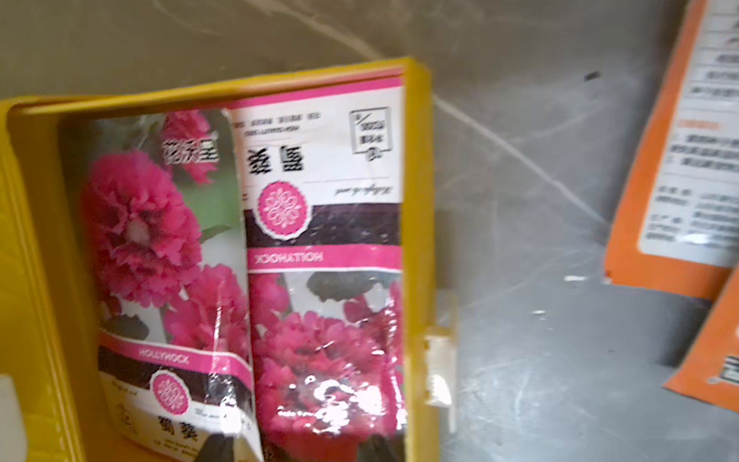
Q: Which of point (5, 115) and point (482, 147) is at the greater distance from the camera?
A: point (482, 147)
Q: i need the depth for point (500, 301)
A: around 7.2 inches
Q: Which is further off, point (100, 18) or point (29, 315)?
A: point (100, 18)
